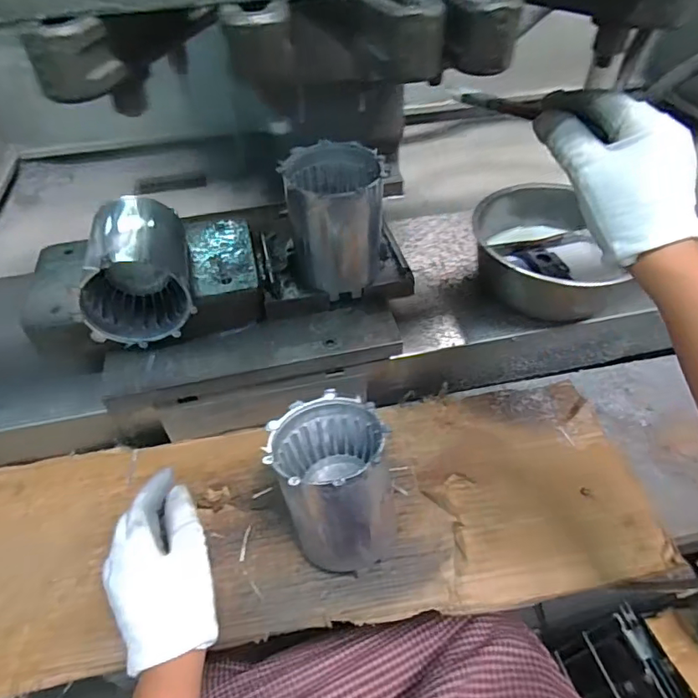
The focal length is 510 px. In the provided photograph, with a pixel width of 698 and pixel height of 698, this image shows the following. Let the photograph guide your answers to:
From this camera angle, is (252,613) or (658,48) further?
(658,48)

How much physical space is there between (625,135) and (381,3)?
18.2cm

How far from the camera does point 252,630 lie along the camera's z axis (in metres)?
0.408

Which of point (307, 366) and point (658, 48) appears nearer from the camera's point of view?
point (307, 366)

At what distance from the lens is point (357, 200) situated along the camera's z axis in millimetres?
433

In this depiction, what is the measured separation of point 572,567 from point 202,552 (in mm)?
307

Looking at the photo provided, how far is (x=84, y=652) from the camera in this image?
40.3cm

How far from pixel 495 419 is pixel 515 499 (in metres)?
0.092

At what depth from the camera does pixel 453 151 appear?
1069mm

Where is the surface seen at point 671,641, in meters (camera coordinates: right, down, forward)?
(0.401, 0.364, 0.630)

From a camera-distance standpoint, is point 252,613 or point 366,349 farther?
point 366,349

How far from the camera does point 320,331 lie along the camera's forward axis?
50.2cm

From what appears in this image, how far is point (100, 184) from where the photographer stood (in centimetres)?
102.9

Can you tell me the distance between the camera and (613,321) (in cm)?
60.3

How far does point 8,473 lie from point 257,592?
289mm

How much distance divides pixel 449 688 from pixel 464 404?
28.3 centimetres

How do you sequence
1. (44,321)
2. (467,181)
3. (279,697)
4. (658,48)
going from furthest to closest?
(658,48)
(467,181)
(279,697)
(44,321)

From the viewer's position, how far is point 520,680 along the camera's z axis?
1.674ft

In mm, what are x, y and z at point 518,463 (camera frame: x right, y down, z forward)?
(168, 113, 503)

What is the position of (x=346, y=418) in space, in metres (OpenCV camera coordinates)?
(-0.003, 0.061, 0.439)

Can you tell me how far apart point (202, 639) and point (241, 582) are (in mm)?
68

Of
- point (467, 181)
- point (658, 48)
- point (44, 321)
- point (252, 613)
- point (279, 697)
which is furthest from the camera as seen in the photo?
point (658, 48)

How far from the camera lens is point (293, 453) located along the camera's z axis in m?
0.430
